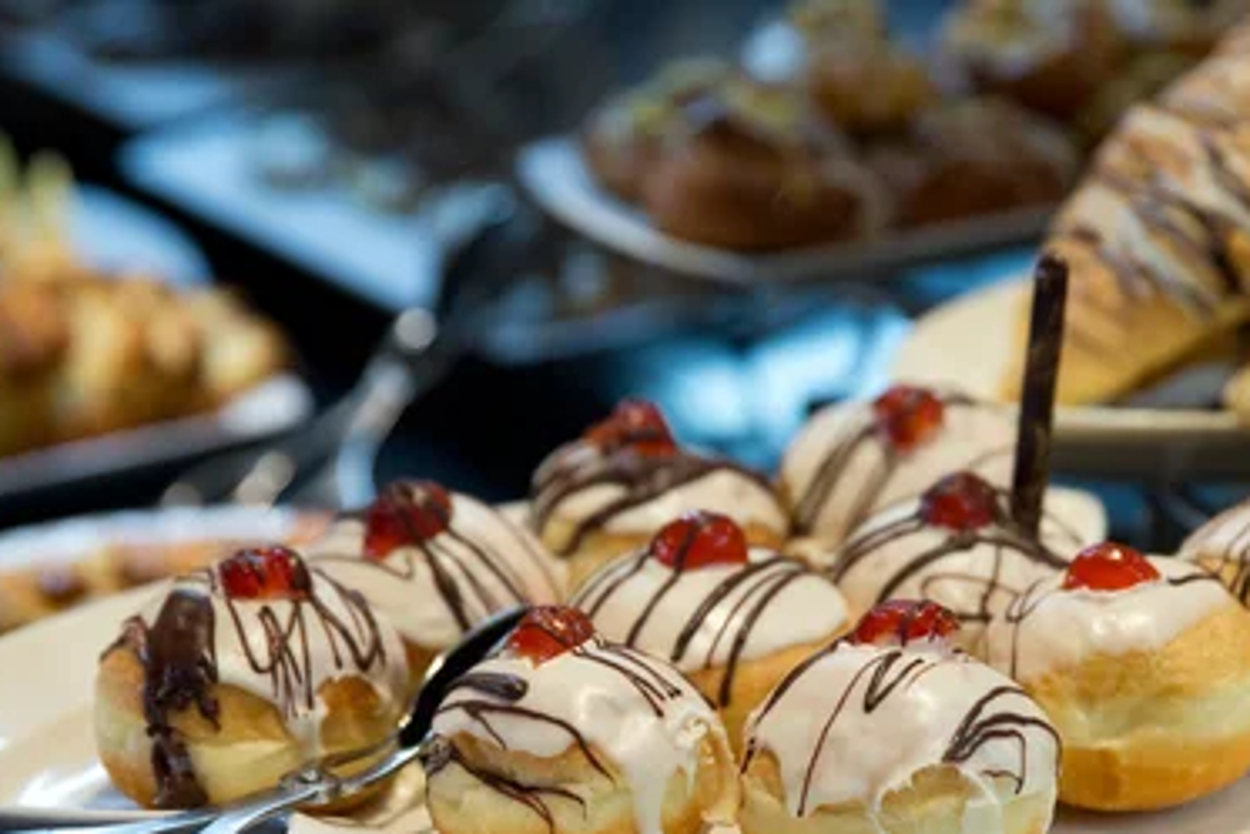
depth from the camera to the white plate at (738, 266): 137.9 centimeters.
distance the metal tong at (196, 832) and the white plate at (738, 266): 69.4 centimeters.
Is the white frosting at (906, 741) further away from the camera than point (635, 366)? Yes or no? No.
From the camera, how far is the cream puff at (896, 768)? 71.1 centimeters.
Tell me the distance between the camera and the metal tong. 72.6 centimeters.
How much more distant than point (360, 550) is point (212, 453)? 88.3 centimeters.
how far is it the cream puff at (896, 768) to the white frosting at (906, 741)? 0.6 centimeters.
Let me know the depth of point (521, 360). 167.8 centimeters.
